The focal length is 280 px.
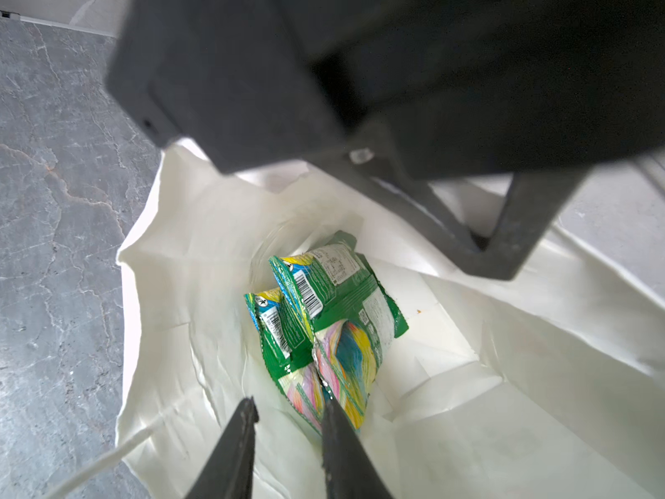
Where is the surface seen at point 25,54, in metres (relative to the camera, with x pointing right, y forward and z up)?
(-0.370, 0.287, 0.220)

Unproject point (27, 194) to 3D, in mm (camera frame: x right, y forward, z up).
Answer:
(-294, 229, 50)

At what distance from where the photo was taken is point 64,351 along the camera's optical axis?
199 millimetres

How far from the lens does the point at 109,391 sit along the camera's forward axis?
20.3 cm

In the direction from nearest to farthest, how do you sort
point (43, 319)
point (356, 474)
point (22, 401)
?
point (356, 474)
point (22, 401)
point (43, 319)

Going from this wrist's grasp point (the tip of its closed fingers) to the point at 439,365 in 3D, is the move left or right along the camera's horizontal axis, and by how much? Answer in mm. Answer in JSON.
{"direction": "right", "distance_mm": 123}

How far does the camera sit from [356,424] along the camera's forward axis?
20.1cm

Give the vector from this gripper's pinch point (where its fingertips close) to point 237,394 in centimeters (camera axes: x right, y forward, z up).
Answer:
(-4.8, 7.7, -3.5)

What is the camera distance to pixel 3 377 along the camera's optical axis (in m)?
0.17

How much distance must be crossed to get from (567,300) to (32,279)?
1.135ft

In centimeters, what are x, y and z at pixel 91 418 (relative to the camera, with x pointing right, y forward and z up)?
(-18.6, 19.2, -12.2)

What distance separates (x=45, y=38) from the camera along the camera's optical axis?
1.015ft

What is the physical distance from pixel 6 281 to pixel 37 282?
0.82 inches

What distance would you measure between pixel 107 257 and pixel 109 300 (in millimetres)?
41

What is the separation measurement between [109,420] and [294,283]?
17.9 centimetres

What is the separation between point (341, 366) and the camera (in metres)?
0.21

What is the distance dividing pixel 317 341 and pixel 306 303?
26 millimetres

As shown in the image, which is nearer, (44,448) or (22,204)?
(44,448)

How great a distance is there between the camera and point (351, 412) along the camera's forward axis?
0.650 feet

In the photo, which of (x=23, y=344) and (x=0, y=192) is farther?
(x=0, y=192)

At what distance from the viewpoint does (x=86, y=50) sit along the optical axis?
1.084 feet

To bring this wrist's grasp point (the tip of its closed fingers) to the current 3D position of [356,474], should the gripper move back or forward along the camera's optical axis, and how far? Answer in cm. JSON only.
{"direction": "back", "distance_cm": 3.0}

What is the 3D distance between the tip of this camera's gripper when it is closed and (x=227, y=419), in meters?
0.09

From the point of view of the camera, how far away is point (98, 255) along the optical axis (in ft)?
0.78

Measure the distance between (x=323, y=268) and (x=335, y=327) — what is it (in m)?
0.04

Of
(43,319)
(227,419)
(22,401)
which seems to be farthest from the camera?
(43,319)

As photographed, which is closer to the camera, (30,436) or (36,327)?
(30,436)
